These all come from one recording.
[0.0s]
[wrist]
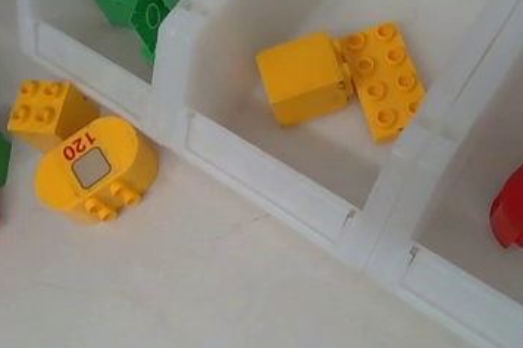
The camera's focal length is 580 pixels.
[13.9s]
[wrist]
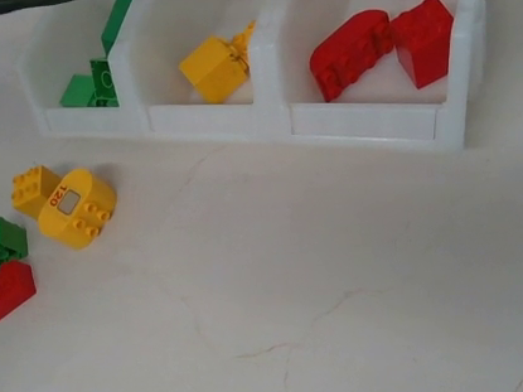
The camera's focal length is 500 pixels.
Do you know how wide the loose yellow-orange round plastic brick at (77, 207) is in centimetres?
5.0

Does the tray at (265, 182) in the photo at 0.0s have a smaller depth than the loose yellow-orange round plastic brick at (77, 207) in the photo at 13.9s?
yep

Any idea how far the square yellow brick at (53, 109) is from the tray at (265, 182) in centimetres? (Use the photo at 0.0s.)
12.9

